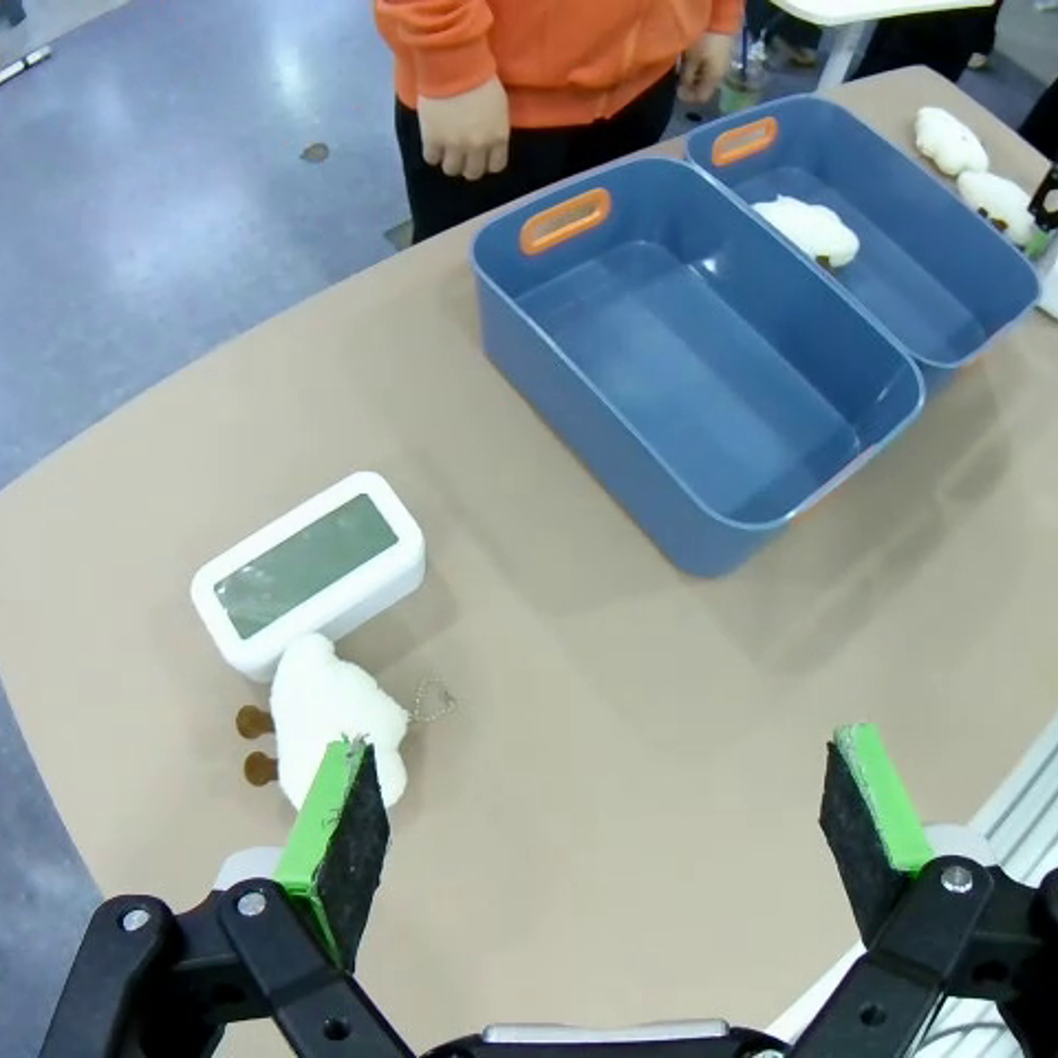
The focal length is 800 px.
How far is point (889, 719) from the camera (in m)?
0.499
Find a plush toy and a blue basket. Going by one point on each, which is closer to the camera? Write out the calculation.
Plush toy: pixel (325, 699), depth ≈ 40.5 cm
Blue basket: pixel (691, 358), depth ≈ 58.5 cm
Depths: 40.5 < 58.5
Closer to the camera: plush toy
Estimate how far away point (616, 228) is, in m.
0.600
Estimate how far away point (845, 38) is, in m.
1.164
